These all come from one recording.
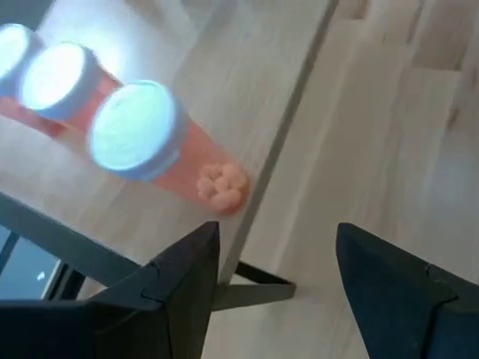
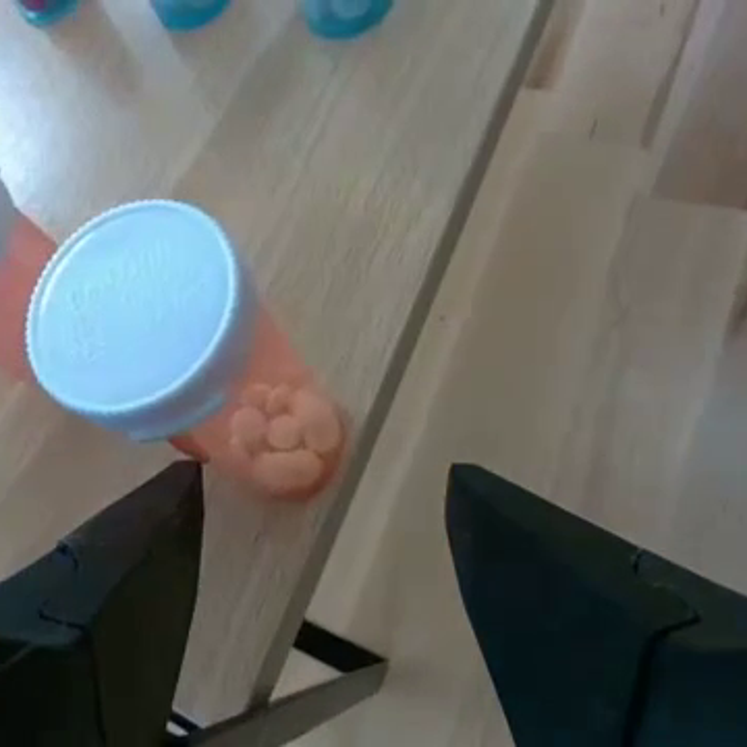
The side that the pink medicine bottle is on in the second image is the left.
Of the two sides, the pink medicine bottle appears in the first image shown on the left.
